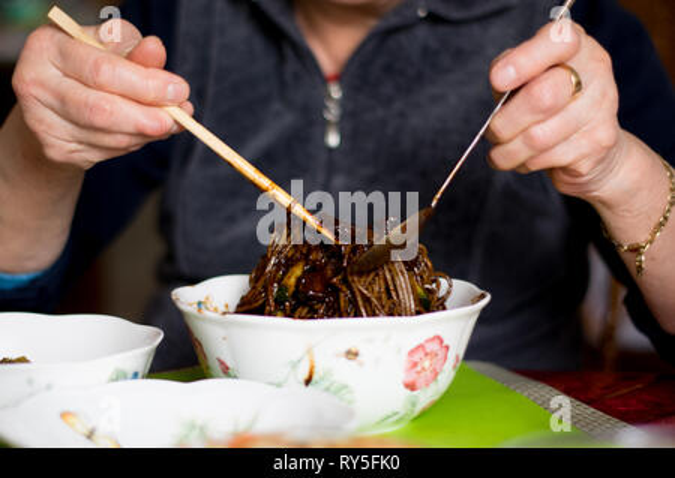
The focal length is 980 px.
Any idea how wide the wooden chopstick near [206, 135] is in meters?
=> 0.006 meters.
